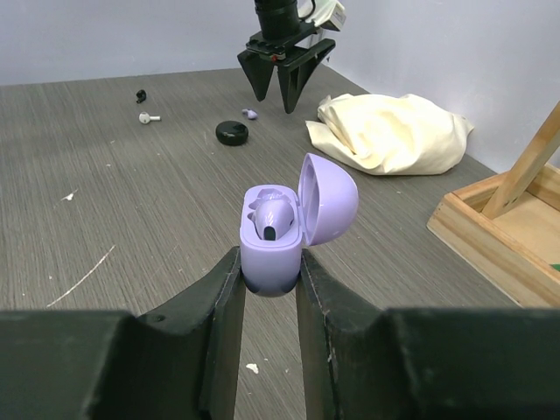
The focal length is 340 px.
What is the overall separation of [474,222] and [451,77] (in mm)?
372

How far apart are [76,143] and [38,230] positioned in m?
0.16

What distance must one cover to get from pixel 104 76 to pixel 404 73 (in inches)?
23.51

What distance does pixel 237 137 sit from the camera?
499 mm

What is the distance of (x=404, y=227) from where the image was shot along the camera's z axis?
42.4cm

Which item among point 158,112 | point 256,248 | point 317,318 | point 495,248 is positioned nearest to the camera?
point 317,318

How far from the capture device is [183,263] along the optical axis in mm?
336

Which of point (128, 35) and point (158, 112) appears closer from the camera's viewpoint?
point (158, 112)

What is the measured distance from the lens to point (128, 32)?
636 millimetres

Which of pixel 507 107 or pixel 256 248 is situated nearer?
pixel 256 248

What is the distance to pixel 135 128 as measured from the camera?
506mm

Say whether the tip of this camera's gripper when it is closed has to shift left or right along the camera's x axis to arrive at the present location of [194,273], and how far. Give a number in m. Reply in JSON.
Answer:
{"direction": "left", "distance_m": 0.075}

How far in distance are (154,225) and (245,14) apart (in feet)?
1.85

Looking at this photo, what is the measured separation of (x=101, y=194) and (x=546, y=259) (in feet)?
1.74

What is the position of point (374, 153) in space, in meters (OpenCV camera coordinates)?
(0.139, -0.085, 0.484)

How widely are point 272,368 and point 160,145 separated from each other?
34.2 cm

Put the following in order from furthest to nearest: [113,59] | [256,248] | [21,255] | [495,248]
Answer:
[113,59] → [495,248] → [21,255] → [256,248]

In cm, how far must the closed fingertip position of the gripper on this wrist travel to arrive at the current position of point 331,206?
5.2

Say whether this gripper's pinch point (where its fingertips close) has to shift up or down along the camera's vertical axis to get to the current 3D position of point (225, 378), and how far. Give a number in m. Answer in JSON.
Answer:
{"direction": "down", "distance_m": 0.026}

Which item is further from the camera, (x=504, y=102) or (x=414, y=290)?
(x=504, y=102)

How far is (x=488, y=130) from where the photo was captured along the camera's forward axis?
1.936ft

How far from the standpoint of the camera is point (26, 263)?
31.1 centimetres

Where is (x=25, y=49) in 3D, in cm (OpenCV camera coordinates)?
(-42.5, -28.0, 58.0)

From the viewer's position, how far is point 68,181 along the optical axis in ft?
1.31

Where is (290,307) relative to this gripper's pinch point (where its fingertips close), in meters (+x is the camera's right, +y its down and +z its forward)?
(0.016, 0.068, 0.167)

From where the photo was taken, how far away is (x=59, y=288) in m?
0.30

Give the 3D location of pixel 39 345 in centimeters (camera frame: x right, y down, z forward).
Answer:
(-2.2, 1.2, 3.2)
